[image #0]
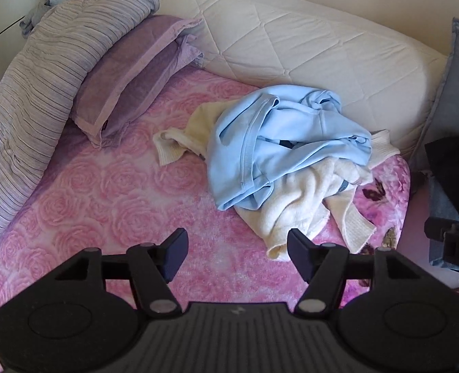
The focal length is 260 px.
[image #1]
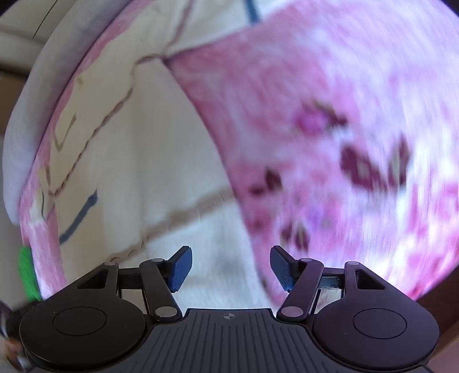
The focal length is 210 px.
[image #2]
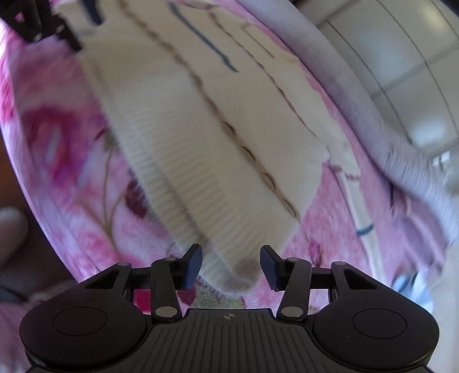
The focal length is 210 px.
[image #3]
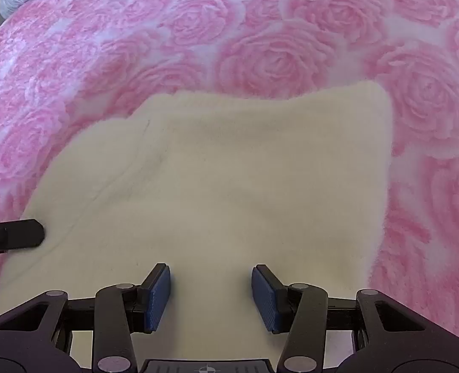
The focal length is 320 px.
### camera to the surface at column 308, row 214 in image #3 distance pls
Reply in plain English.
The z-distance from the camera to the surface at column 308, row 214 in image #3 is 16.1 cm.

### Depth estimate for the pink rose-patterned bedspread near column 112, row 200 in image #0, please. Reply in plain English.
The distance from the camera to the pink rose-patterned bedspread near column 112, row 200 in image #0 is 56.1 cm.

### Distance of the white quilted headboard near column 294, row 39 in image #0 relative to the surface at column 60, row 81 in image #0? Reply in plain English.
A straight line from the surface at column 60, row 81 in image #0 to the white quilted headboard near column 294, row 39 in image #0 would be 61.7 cm long.

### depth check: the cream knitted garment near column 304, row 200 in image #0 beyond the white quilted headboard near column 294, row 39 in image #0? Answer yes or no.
No.

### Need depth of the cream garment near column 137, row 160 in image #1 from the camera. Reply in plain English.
The distance between the lens and the cream garment near column 137, row 160 in image #1 is 22.1 cm.

